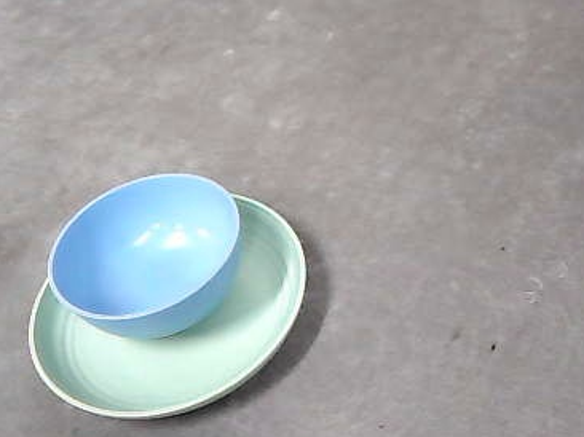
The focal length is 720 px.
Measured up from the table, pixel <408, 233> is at 0 mm.
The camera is 384 mm above the table.
